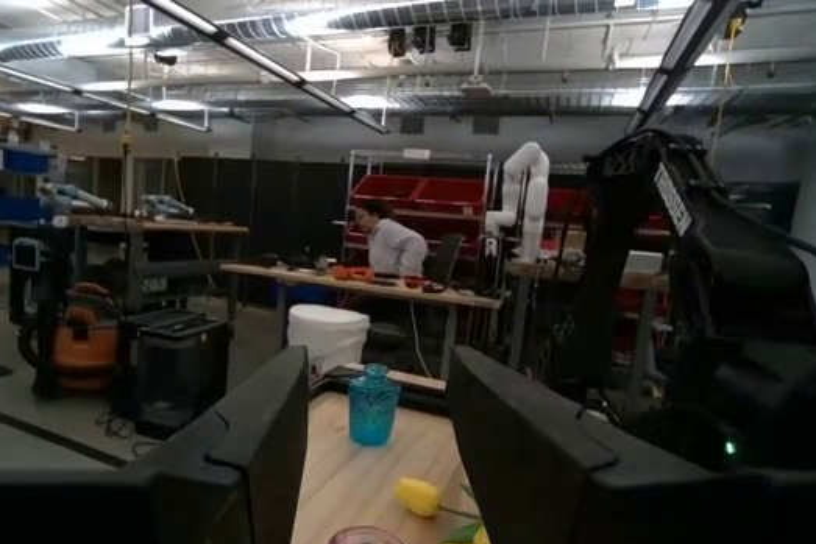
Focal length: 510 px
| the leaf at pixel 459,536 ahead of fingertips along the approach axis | 25.7 cm |
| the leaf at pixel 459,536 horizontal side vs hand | right |
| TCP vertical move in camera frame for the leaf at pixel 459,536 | down |
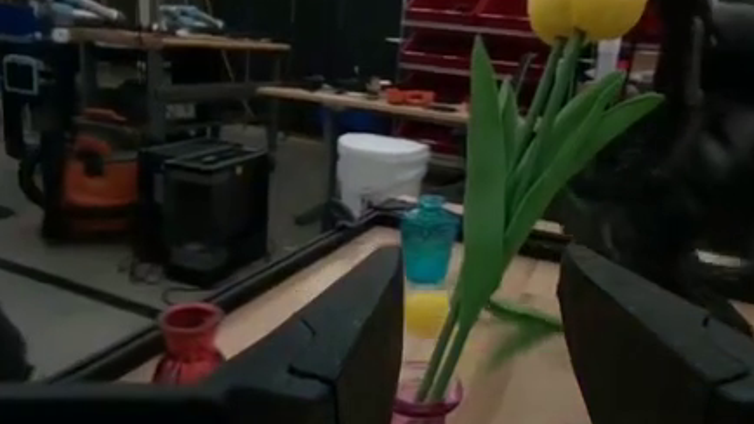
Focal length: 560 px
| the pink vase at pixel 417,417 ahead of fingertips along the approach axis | 7.0 cm |
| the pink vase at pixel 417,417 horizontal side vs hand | left |
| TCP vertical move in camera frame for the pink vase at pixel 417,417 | down |
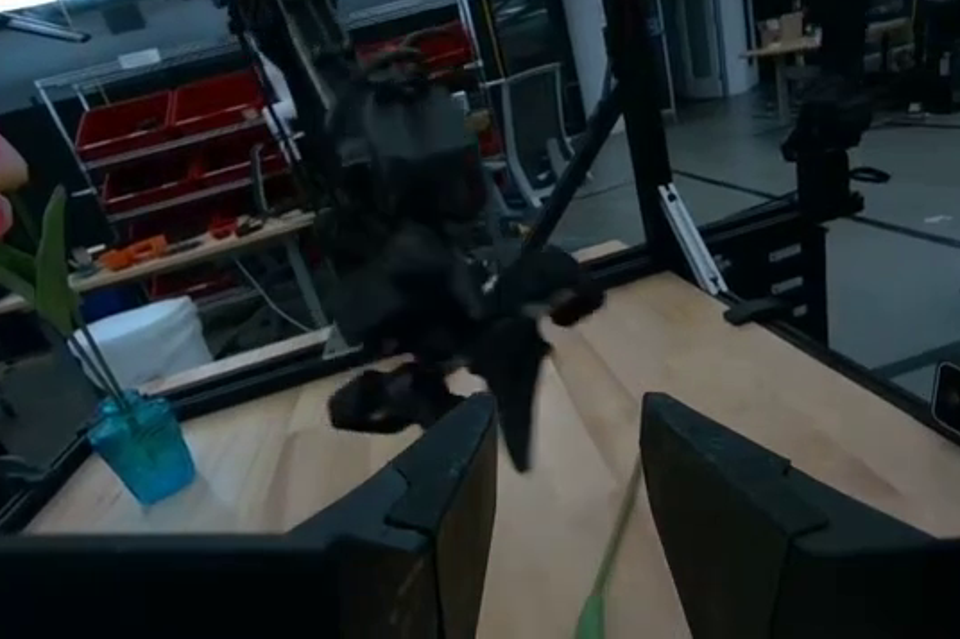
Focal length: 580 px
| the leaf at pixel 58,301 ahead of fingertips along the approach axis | 27.1 cm |
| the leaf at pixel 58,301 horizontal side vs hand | left |
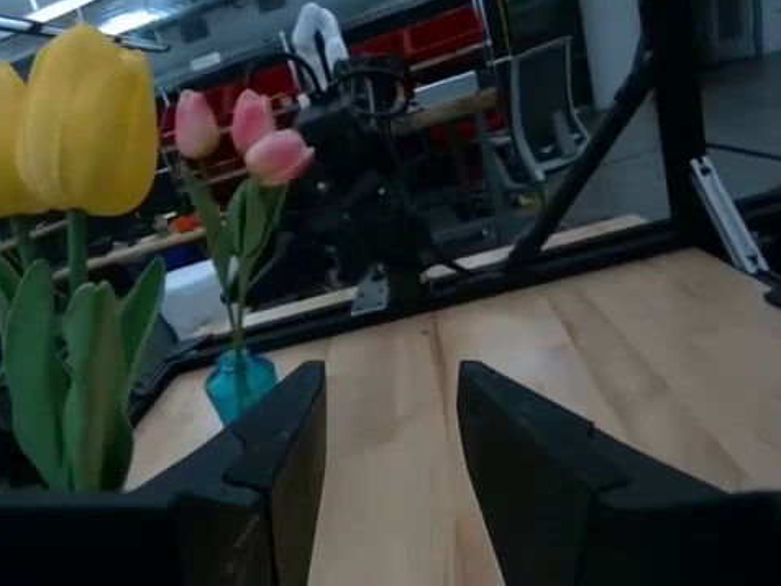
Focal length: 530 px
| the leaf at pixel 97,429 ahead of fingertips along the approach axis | 2.0 cm |
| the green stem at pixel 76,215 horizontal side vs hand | left |
